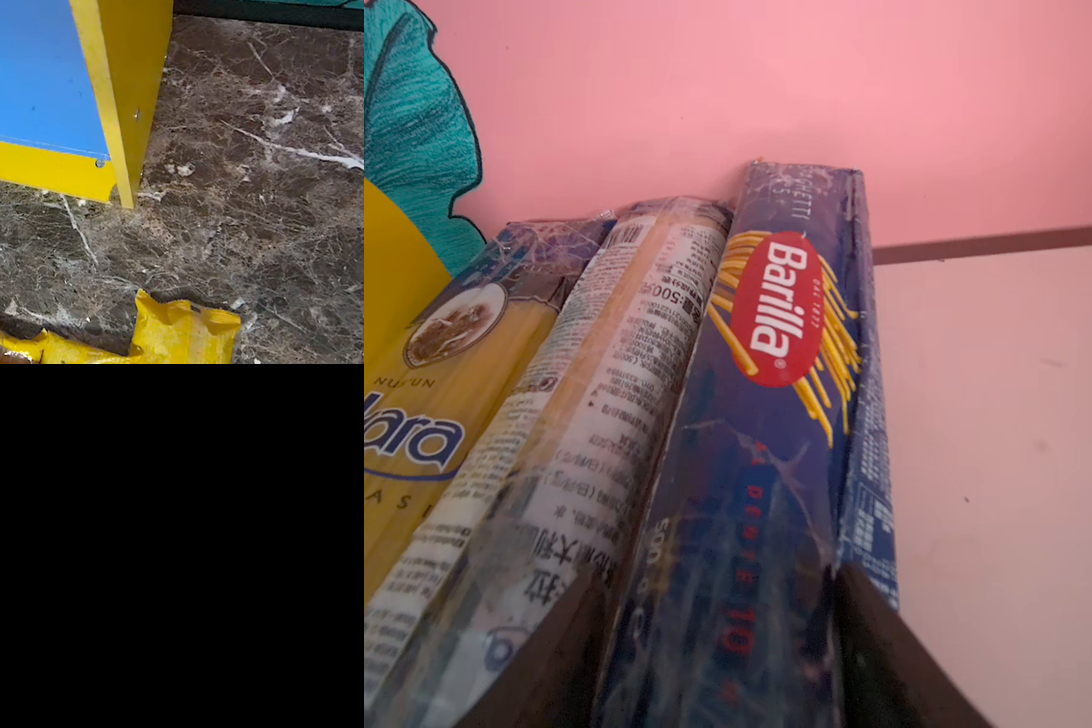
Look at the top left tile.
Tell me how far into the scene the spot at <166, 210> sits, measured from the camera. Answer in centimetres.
47.6
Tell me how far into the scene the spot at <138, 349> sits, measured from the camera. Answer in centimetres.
42.3
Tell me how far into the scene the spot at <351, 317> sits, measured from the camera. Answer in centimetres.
46.3
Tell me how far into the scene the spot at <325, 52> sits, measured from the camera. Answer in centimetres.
53.2
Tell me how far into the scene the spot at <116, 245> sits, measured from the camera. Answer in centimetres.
46.4
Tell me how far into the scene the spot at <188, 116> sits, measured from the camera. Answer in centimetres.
50.6
